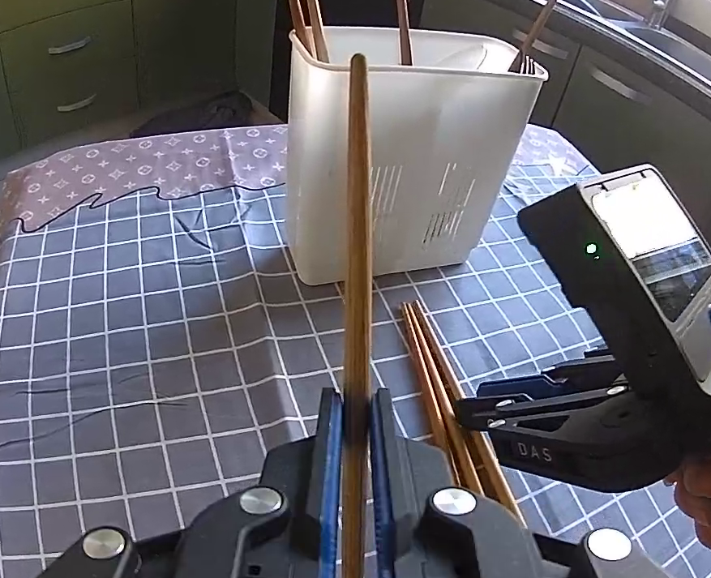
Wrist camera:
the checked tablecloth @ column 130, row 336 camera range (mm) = 285
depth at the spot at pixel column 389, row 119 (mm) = 247
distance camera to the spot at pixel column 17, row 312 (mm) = 281
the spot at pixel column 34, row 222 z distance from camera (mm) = 338
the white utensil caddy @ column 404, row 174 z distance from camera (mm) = 280
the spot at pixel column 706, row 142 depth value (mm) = 662
